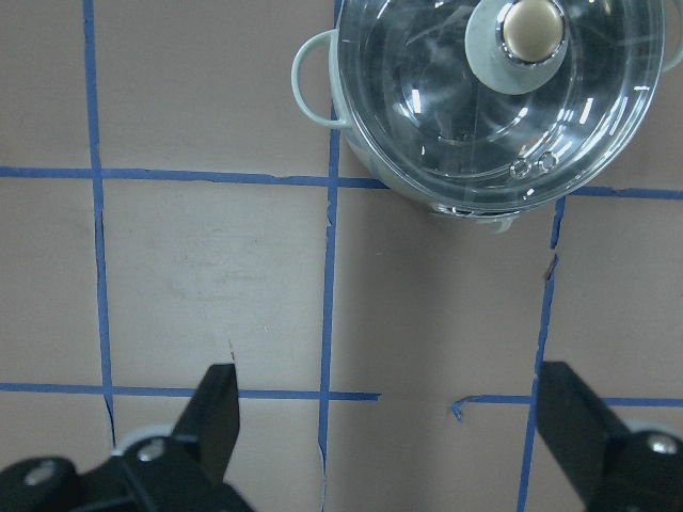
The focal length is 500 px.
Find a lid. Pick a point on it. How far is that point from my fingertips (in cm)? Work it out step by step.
Where the fingertips would meet: pixel (386, 375), depth ≈ 15.9 cm
Lid: pixel (494, 104), depth ≈ 45.2 cm
Forward = object depth - fingertip depth = 45.2 - 15.9 = 29.3 cm
Right of the fingertips ≈ 11.9 cm
Down from the fingertips ≈ -17.5 cm
Straight-line distance = √(forward² + right² + down²) = √(29.3² + 11.9² + (-17.5)²) = 36.1 cm
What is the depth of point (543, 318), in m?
0.547
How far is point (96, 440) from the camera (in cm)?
55.9
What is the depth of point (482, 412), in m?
0.567
